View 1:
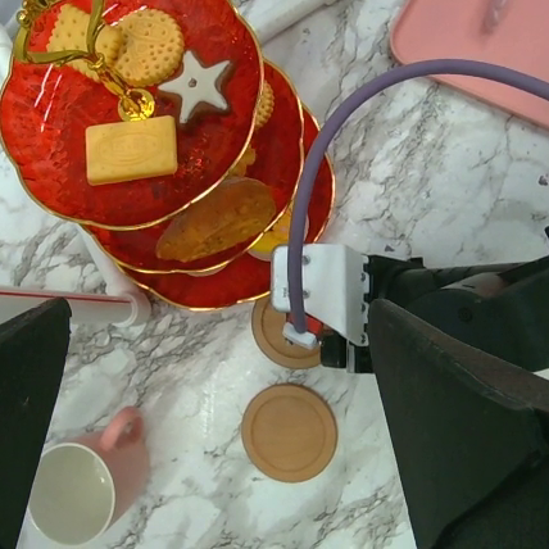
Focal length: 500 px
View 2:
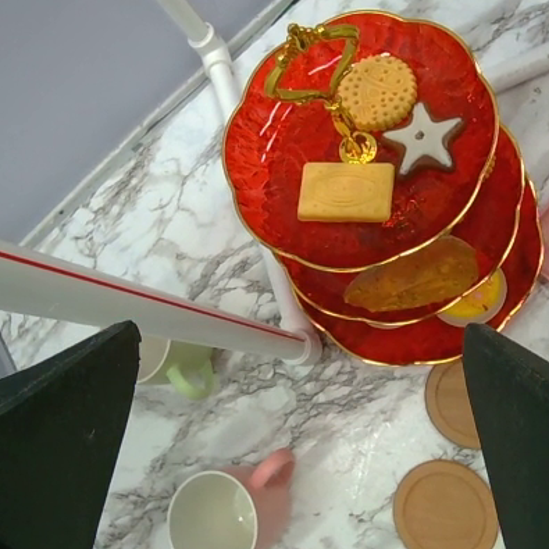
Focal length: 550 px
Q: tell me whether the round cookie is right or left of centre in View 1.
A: left
